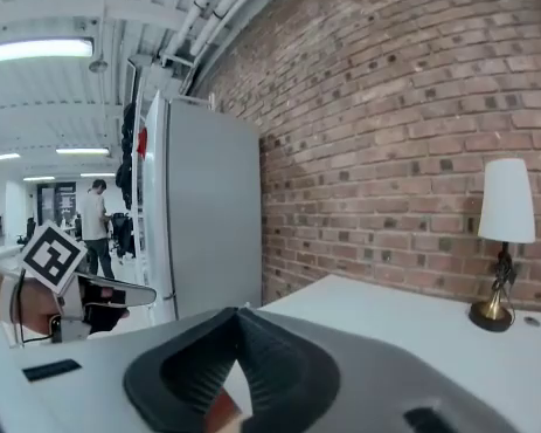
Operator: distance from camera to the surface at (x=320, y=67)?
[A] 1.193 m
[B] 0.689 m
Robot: [B]
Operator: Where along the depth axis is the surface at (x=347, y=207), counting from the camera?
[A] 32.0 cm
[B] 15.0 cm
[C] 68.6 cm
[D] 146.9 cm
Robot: [C]
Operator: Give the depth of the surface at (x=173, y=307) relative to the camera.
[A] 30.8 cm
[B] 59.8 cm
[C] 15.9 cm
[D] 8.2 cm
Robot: [B]
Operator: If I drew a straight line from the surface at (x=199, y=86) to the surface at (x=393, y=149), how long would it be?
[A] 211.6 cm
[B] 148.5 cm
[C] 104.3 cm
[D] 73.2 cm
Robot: [A]
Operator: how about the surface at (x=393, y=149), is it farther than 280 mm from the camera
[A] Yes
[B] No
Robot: [A]
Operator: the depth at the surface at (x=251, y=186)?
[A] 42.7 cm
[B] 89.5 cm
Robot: [B]
